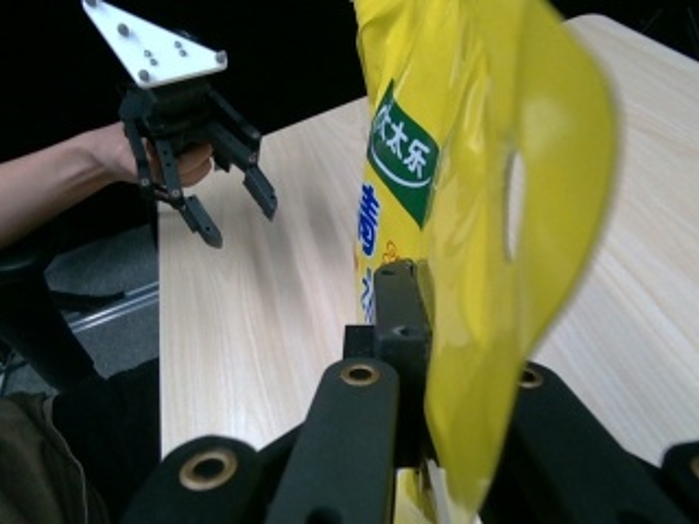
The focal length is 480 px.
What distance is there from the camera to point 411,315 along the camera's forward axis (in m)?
0.09

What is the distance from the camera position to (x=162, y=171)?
364mm

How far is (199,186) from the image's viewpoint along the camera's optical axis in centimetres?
57.0

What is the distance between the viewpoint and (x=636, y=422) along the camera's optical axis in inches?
10.91

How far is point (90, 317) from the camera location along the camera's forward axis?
1.41m

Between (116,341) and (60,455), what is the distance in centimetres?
94.2

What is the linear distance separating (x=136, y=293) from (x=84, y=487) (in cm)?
106.5

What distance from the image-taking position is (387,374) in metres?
0.07

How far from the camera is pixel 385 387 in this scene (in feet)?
0.23

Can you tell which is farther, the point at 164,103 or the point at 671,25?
the point at 671,25

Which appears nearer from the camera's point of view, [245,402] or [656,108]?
[245,402]

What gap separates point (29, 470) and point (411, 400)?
0.46 m

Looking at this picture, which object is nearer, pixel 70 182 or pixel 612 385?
pixel 612 385

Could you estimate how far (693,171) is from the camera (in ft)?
1.27

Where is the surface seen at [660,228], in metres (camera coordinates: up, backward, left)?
(0.026, -0.360, -0.243)

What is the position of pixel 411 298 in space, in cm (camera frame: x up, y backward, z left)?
(-0.7, -9.3, -1.2)

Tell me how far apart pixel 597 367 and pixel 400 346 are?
276mm
